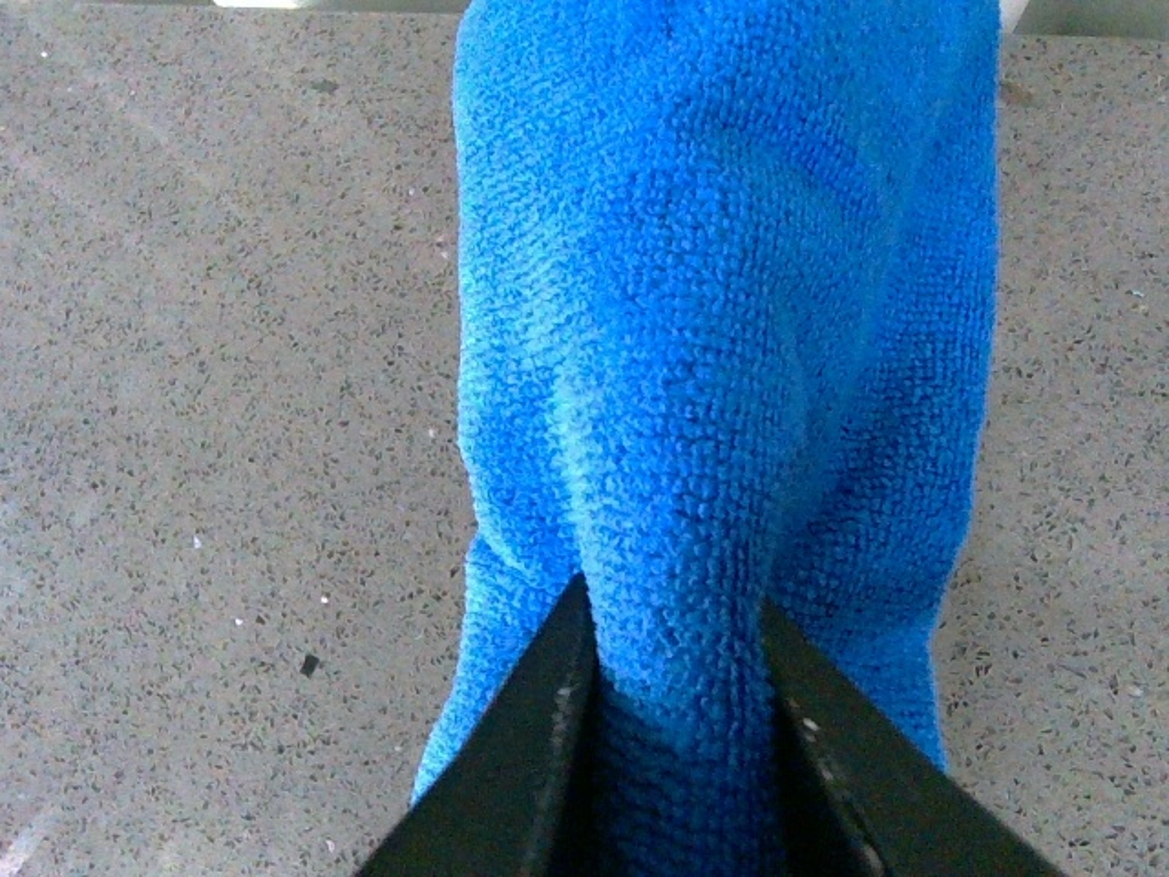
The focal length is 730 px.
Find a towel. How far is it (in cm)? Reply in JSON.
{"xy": [731, 327], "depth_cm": 8.1}
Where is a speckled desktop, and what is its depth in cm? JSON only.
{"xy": [201, 401], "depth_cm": 28.5}
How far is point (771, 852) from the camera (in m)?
0.07
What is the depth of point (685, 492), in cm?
7.5
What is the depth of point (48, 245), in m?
0.32
